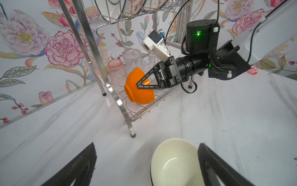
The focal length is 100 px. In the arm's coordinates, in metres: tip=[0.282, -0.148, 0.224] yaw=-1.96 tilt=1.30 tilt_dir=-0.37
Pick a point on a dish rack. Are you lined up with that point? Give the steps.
Dish rack: pixel (90, 48)
Going straight down, the gripper lands at: (150, 181)
Error right in the picture ~ -0.100 m
Error up in the picture ~ 0.159 m
Picture right, in the arm's axes = (cos(yaw), sin(yaw)) = (cos(-1.96), sin(-1.96)) = (-0.379, -0.925)
Picture up, in the arm's axes = (-sin(yaw), cos(yaw)) = (0.925, -0.379)
Move = error right * picture right + error up * picture up = -0.100 * (-0.379, -0.925) + 0.159 * (0.925, -0.379) = (0.185, 0.032) m
Goal = tip + move = (0.282, -0.148) + (0.185, 0.032) = (0.467, -0.116) m
Distance to move = sqrt(0.185**2 + 0.032**2) = 0.188 m
Lined up (within 0.02 m)? 0.188 >= 0.02, so no
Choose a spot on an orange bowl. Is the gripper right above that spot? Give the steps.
Orange bowl: pixel (136, 96)
Going straight down, the gripper lands at: (150, 181)
Error right in the picture ~ -0.031 m
Error up in the picture ~ 0.166 m
Picture right, in the arm's axes = (cos(yaw), sin(yaw)) = (cos(-1.96), sin(-1.96)) = (-0.379, -0.925)
Picture up, in the arm's axes = (-sin(yaw), cos(yaw)) = (0.925, -0.379)
Move = error right * picture right + error up * picture up = -0.031 * (-0.379, -0.925) + 0.166 * (0.925, -0.379) = (0.165, -0.034) m
Goal = tip + move = (0.282, -0.148) + (0.165, -0.034) = (0.447, -0.182) m
Distance to move = sqrt(0.165**2 + (-0.034)**2) = 0.168 m
Lined up (within 0.02 m)? 0.168 >= 0.02, so no
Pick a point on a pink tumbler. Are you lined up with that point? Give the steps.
Pink tumbler: pixel (115, 72)
Going straight down, the gripper lands at: (150, 181)
Error right in the picture ~ -0.116 m
Error up in the picture ~ 0.284 m
Picture right, in the arm's axes = (cos(yaw), sin(yaw)) = (cos(-1.96), sin(-1.96)) = (-0.379, -0.925)
Picture up, in the arm's axes = (-sin(yaw), cos(yaw)) = (0.925, -0.379)
Move = error right * picture right + error up * picture up = -0.116 * (-0.379, -0.925) + 0.284 * (0.925, -0.379) = (0.307, 0.000) m
Goal = tip + move = (0.282, -0.148) + (0.307, 0.000) = (0.589, -0.148) m
Distance to move = sqrt(0.307**2 + 0.000**2) = 0.307 m
Lined up (within 0.02 m)? 0.307 >= 0.02, so no
